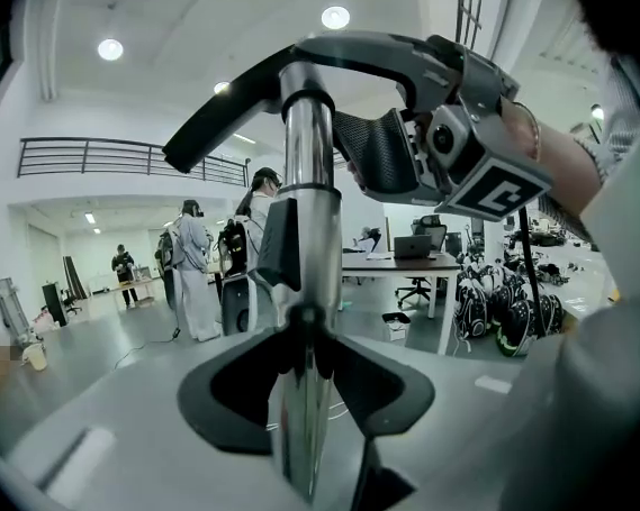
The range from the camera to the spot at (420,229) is 238 cm.
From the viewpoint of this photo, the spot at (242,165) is 516 cm away.
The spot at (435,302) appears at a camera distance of 203 cm.
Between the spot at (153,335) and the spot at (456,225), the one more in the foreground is the spot at (153,335).
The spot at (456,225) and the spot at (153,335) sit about 809 cm from each other.
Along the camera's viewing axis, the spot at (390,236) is 566 cm out.
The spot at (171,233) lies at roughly 131 cm from the camera.
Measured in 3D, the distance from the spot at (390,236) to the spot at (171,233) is 586 cm.
